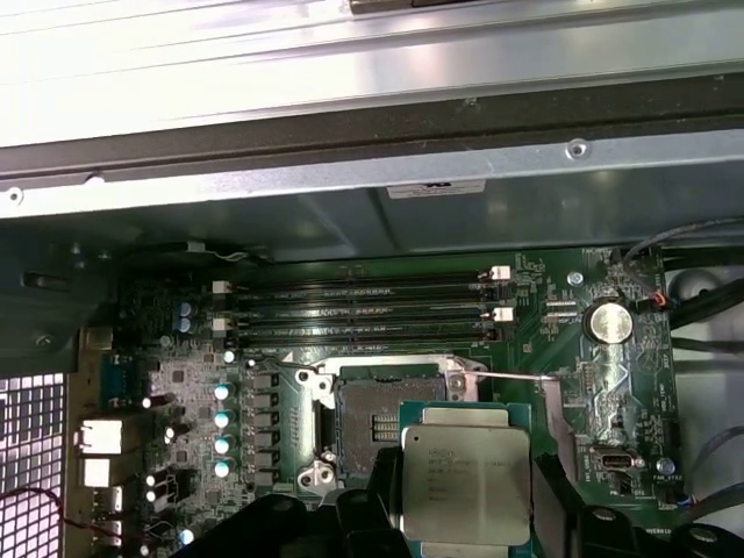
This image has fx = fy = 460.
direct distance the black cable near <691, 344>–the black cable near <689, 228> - 80 mm
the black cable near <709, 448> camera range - 232 mm
